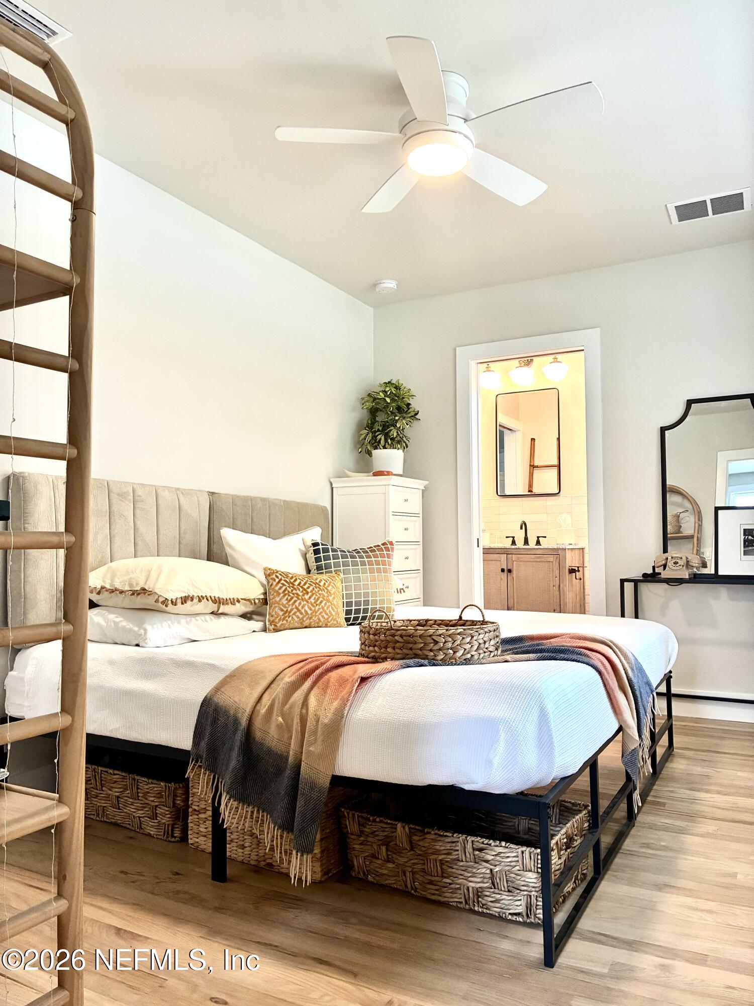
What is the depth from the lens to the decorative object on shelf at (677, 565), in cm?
379.7
